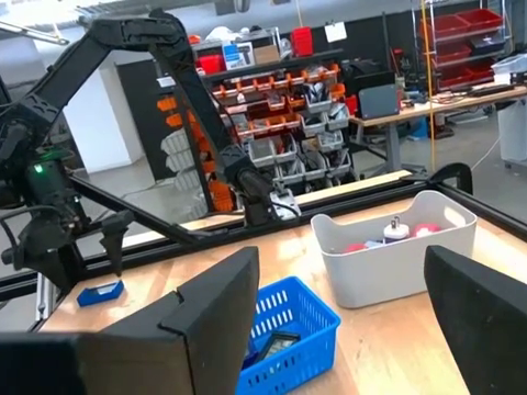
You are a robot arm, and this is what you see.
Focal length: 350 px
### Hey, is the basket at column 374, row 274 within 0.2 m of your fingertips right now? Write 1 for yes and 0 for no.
0

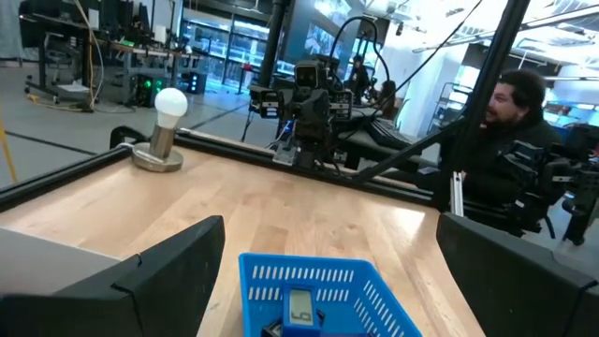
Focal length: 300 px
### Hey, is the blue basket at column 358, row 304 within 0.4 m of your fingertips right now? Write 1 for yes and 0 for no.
1

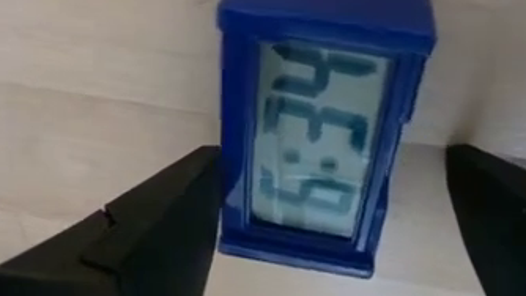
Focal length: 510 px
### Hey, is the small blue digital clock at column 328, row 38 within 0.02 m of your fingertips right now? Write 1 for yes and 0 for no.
0

